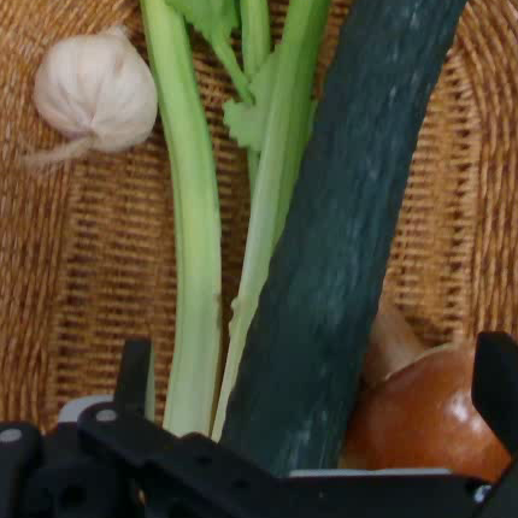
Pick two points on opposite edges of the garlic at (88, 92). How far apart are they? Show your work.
Real size ≈ 4.7 cm
Edges: (34, 103), (153, 81)
Apparent size = √((153 − 34)² + (103 − 81)²) = 121 px
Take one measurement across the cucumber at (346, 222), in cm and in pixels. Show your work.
Real size ≈ 3.3 cm
Edges: (291, 207), (393, 236)
Apparent size = √((393 − 291)² + (236 − 207)²) = 106 px
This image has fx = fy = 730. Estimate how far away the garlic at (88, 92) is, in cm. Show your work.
Depth = focal length × real size / apparent size = 730 × 4.7 / 121 = 28.4 cm
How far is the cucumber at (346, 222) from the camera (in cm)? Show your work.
Depth = focal length × real size / apparent size = 730 × 3.3 / 106 = 22.7 cm
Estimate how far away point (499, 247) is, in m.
0.30
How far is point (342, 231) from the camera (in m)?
0.22
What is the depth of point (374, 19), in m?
0.23
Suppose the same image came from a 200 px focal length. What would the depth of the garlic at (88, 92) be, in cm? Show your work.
Depth = focal length × real size / apparent size = 200 × 4.7 / 121 = 7.8 cm
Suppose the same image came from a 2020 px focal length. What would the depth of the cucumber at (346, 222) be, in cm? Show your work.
Depth = focal length × real size / apparent size = 2020 × 3.3 / 106 = 62.9 cm
